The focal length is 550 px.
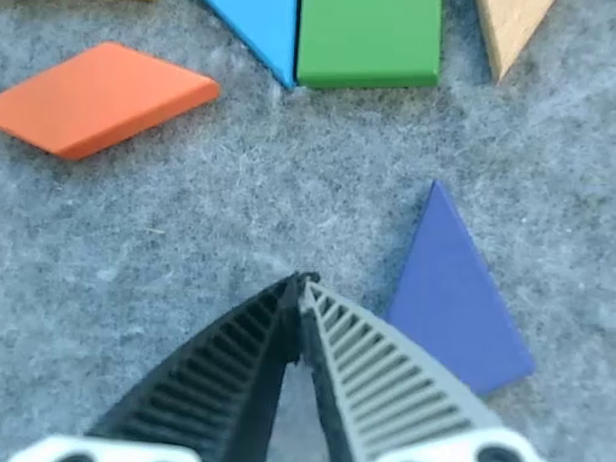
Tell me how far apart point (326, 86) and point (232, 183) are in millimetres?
35

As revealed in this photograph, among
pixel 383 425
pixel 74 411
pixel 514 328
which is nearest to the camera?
pixel 383 425

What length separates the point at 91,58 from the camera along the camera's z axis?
14.6cm

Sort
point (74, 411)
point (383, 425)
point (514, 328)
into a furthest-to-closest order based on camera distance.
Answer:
point (74, 411) > point (514, 328) > point (383, 425)

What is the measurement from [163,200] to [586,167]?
106 millimetres

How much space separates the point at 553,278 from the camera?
0.12 m

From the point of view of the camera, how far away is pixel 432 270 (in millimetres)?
122

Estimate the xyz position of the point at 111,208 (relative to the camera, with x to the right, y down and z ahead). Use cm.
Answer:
(-5.4, -0.6, 15.0)

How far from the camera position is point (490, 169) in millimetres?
130

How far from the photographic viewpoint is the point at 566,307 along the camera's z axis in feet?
0.41

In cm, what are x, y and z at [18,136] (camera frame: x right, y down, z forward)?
(-7.8, -2.6, 14.8)

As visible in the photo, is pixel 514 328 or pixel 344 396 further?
pixel 514 328

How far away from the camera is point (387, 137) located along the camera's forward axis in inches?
5.37

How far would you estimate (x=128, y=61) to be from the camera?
0.471 ft

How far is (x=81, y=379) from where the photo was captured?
0.487ft

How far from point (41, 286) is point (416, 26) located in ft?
0.40

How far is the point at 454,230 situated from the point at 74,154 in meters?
0.10

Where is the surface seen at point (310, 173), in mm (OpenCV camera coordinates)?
(1, -15, 140)

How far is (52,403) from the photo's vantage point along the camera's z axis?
150mm

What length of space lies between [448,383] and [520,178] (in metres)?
0.06

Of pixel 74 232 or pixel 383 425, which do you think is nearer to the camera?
pixel 383 425

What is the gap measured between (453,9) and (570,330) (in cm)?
8.2

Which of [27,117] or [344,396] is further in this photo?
[27,117]
